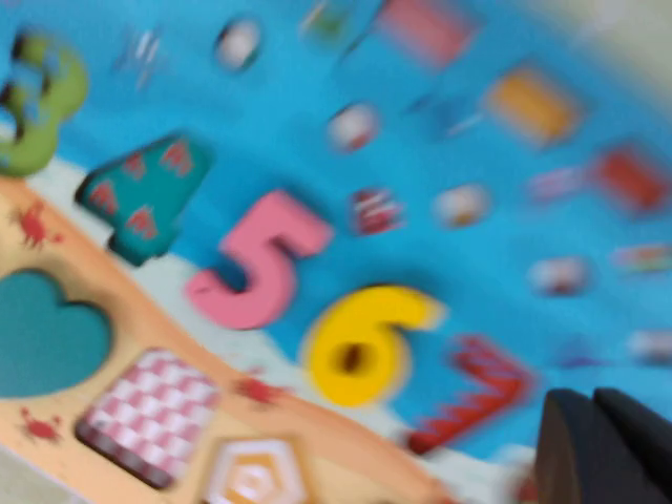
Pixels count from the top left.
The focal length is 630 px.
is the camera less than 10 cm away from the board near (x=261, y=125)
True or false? False.
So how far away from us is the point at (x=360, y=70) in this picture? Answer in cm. Around 17.1 cm.
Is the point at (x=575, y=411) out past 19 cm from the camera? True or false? False.
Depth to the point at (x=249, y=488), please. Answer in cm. Around 19.0 cm.
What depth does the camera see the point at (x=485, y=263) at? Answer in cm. Around 18.5 cm.
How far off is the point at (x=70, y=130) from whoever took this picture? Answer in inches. Around 6.8 in.
